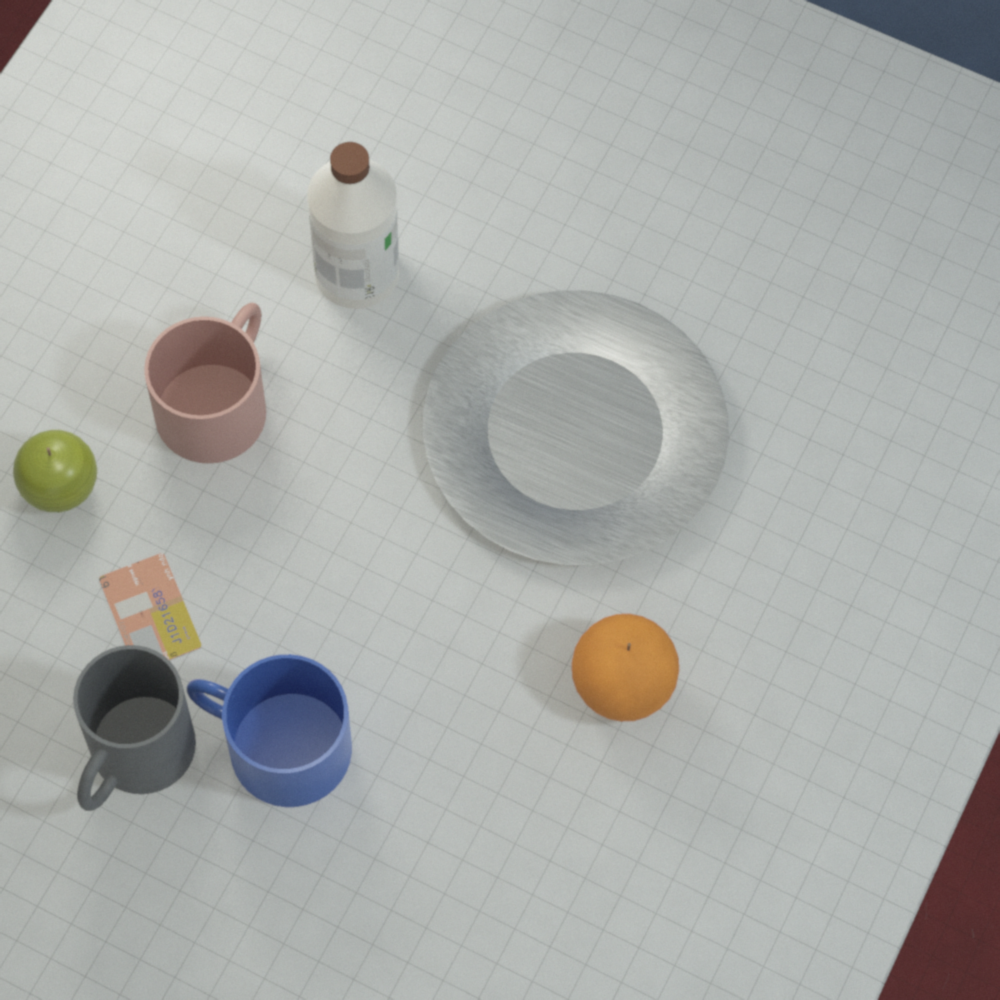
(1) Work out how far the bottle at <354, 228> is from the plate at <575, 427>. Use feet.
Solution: Just about 0.8 feet.
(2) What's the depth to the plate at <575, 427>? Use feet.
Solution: 6.9 feet, roughly.
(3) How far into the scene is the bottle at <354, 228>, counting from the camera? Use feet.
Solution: I'd say 6.7 feet.
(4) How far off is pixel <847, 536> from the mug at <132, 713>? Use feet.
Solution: My estimate is 1.9 feet.
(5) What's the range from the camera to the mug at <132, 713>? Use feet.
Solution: Looks like 6.6 feet.
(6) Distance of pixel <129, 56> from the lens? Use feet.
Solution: 7.4 feet, roughly.
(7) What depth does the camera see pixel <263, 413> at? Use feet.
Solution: I'd estimate 6.9 feet.
